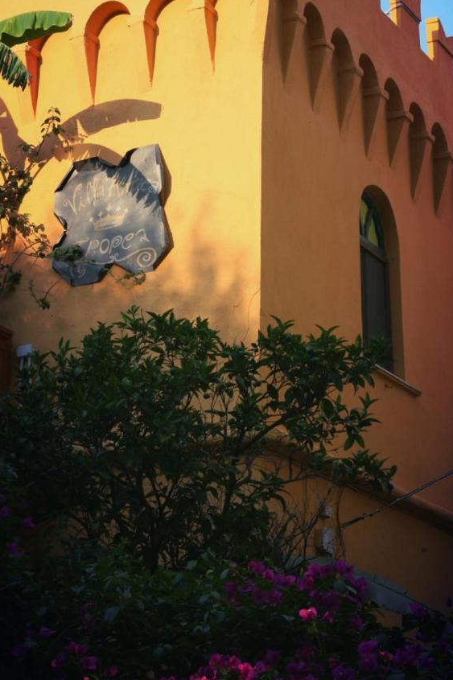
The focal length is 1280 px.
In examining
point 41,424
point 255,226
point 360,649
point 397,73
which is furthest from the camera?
point 397,73

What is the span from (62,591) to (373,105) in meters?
7.69

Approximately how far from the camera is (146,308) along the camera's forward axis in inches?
447

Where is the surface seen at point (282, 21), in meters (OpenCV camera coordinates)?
(0.51, -2.95, 11.74)

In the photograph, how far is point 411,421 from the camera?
13163 millimetres

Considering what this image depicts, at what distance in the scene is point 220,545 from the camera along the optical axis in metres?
8.73

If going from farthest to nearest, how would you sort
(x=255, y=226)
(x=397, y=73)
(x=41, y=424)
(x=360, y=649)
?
(x=397, y=73) > (x=255, y=226) > (x=41, y=424) > (x=360, y=649)

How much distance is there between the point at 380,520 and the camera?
39.9 feet

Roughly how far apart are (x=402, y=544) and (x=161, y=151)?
448 cm

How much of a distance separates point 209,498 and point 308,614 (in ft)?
12.3

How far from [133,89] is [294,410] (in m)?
4.31

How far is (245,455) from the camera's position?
390 inches

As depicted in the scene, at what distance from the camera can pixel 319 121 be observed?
12319 mm

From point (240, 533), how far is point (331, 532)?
2.55 meters

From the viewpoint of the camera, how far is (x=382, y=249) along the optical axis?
13.7 metres

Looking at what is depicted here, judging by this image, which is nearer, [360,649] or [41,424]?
[360,649]

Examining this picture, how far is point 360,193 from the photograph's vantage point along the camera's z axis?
1298 centimetres

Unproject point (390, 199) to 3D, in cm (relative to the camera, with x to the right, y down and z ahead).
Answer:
(176, -150, 1364)

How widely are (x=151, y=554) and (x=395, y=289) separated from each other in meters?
5.63

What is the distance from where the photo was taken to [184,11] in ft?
39.1

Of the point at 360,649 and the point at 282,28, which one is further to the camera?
the point at 282,28

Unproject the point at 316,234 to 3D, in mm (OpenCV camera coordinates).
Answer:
(845, -987, 11966)

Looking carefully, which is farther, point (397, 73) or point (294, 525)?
point (397, 73)
